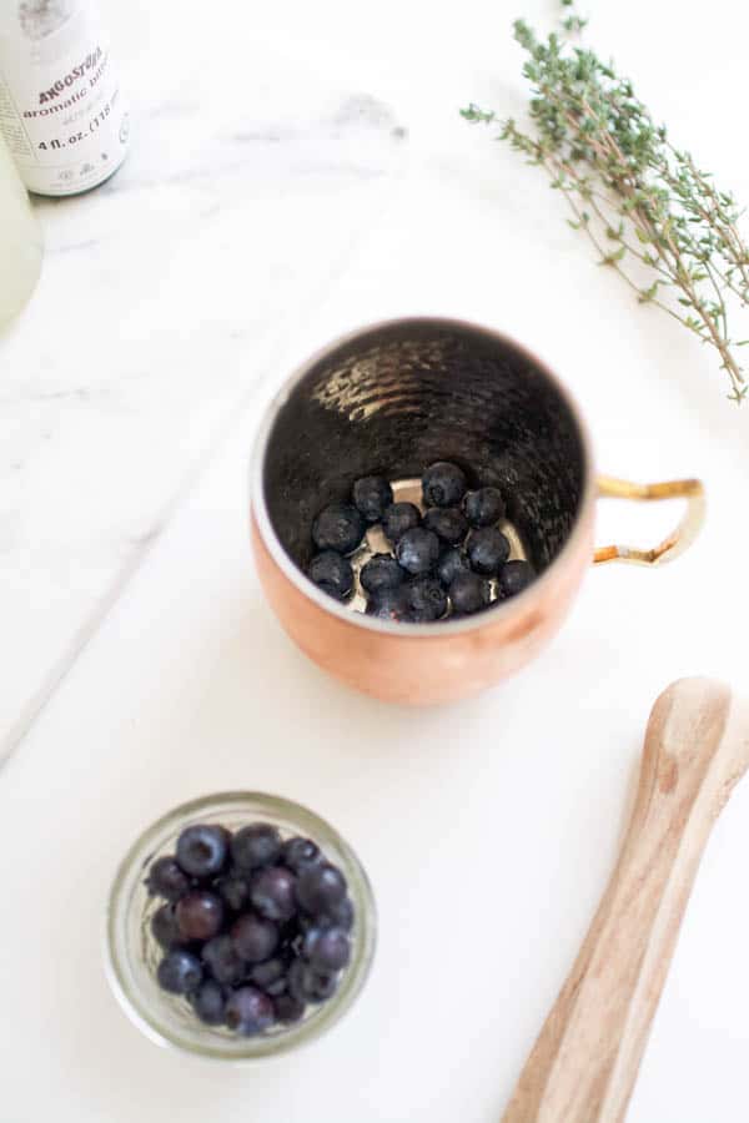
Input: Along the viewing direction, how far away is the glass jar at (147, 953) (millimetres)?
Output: About 446mm from the camera.
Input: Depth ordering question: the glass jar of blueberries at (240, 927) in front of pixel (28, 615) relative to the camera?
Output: yes
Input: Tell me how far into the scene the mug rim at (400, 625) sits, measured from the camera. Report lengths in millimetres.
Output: Around 420mm.
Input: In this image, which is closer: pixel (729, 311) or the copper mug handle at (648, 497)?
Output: It's the copper mug handle at (648, 497).
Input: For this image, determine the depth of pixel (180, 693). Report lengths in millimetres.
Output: Approximately 495mm.
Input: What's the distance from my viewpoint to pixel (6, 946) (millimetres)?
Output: That's 467mm.
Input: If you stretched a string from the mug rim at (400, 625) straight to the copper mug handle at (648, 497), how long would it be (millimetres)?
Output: Around 75mm, point to point.
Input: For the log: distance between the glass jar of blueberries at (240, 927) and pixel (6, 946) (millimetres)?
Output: About 80mm apart.
